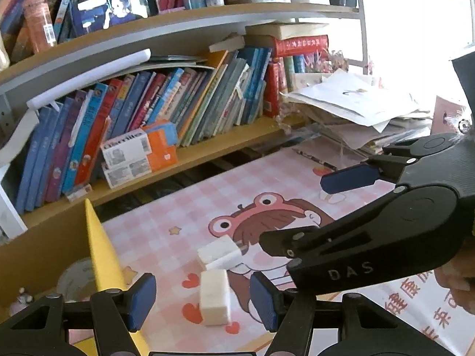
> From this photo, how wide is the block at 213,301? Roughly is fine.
It's about 3 centimetres across.
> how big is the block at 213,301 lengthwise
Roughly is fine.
I make the block at 213,301 about 6 centimetres.
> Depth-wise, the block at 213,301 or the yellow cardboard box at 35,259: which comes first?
The block is closer to the camera.
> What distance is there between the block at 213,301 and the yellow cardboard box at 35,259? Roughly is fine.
Somewhere around 26 centimetres.
